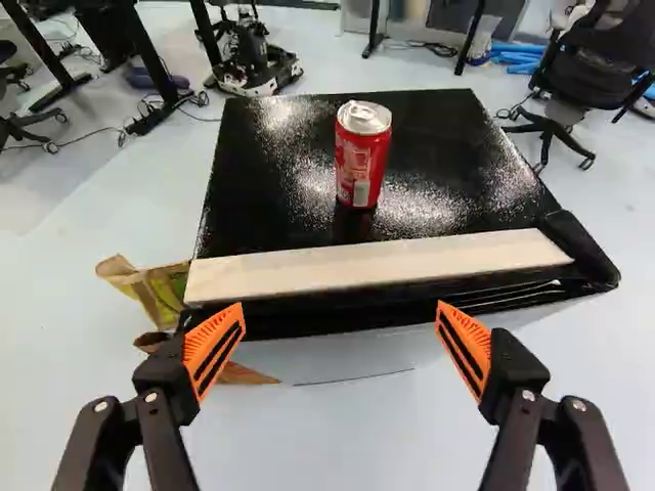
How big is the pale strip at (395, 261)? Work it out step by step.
Real size ≈ 42.2 cm
Edges: (188, 282), (556, 245)
Apparent size = √((556 - 188)² + (282 - 245)²) = 370 px
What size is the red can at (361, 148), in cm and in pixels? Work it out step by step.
Real size ≈ 11.3 cm
Edges: (359, 208), (364, 102)
Apparent size = √((364 - 359)² + (208 - 102)²) = 106 px
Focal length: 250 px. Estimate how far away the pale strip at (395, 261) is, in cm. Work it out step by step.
Distance = focal length × real size / apparent size = 250 × 42.2 / 370 = 28.5 cm
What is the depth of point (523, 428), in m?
0.092
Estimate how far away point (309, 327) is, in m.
0.254
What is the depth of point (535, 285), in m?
0.274
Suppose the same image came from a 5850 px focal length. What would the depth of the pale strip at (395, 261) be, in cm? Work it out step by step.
Distance = focal length × real size / apparent size = 5850 × 42.2 / 370 = 667.2 cm
